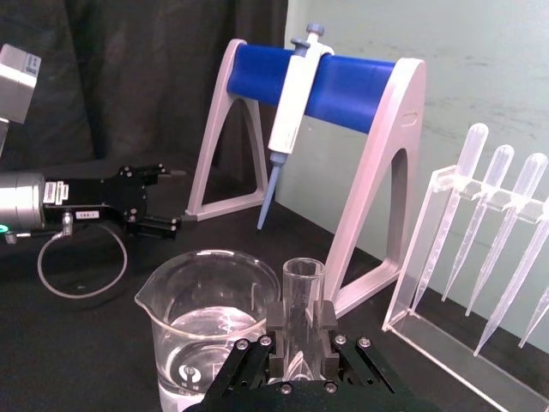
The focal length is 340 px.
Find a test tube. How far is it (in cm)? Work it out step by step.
Pixel: (304, 287)
Endpoints: (285, 319), (317, 319)
Size in pixels = 317 - 285 = 32 px
Actual size ≈ 1.4 cm
Depth = focal length * actual size / size in pixels = 340 * 1.4 / 32 = 14.9 cm
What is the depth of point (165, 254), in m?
0.465
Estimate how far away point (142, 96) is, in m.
0.752
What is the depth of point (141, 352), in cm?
32.6
